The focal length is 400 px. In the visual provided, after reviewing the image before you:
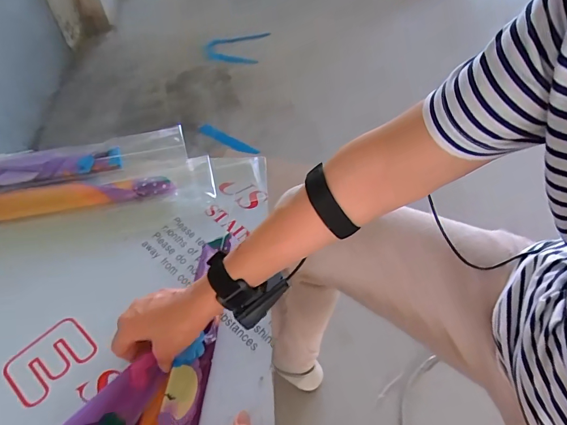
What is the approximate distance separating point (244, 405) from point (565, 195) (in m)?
0.376

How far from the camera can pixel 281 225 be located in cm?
38.0

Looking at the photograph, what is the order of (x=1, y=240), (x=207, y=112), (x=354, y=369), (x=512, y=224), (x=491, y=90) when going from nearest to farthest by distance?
(x=491, y=90), (x=1, y=240), (x=512, y=224), (x=354, y=369), (x=207, y=112)

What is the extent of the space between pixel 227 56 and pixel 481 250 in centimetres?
130.7

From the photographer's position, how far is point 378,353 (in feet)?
3.041

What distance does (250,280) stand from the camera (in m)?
0.402

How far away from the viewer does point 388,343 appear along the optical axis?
93.4cm

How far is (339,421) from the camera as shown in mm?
871

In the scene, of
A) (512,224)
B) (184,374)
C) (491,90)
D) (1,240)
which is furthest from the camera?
(512,224)

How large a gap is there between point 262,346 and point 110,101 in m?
1.215

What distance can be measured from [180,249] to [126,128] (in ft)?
3.010

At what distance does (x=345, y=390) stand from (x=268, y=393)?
0.500 meters

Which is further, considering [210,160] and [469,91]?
[210,160]

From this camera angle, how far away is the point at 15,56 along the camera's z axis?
1218 millimetres

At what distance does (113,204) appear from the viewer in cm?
60.4

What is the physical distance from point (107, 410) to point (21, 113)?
1.199 m

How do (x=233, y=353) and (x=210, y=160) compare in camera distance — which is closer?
(x=233, y=353)

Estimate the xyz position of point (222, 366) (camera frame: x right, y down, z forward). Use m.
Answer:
(-0.073, 0.184, 0.473)

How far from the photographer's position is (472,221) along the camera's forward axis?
654 millimetres

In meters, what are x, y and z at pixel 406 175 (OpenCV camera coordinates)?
(0.105, -0.032, 0.340)

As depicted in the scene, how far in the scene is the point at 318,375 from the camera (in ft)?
2.772

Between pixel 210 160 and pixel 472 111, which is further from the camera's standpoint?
pixel 210 160

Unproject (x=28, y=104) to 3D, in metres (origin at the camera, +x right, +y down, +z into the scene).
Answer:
(-0.818, -0.346, 1.267)
